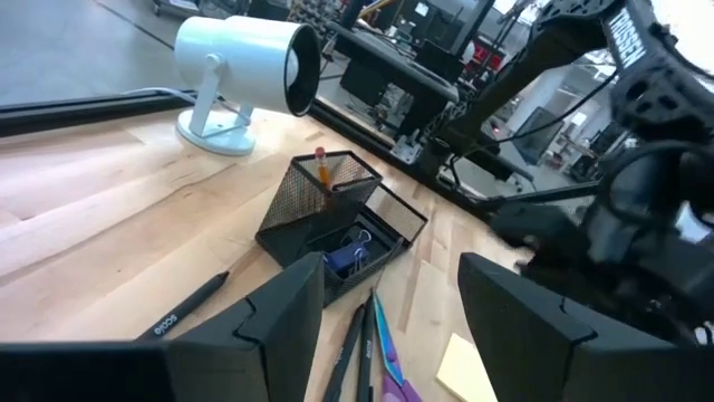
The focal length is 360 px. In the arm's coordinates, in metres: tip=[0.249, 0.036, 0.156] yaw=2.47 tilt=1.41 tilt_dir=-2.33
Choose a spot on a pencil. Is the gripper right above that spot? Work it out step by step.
Pencil: pixel (321, 171)
Where the gripper would land: below the image
Error right in the image: about -0.008 m
Error up in the image: about 0.233 m
Image right, in the arm's axes = (cos(yaw), sin(yaw)) = (cos(2.47), sin(2.47)) = (-0.783, 0.622)
Image up, in the arm's axes = (-sin(yaw), cos(yaw)) = (-0.622, -0.783)
Move = error right * image right + error up * image up = -0.008 * (-0.783, 0.622) + 0.233 * (-0.622, -0.783) = (-0.139, -0.187) m
New position = tip + move = (0.249, 0.036) + (-0.139, -0.187) = (0.110, -0.151) m
Length of the move = sqrt((-0.139)^2 + (-0.187)^2) = 0.233 m
Lined up (within 0.02 m)? 0.233 >= 0.02, so no
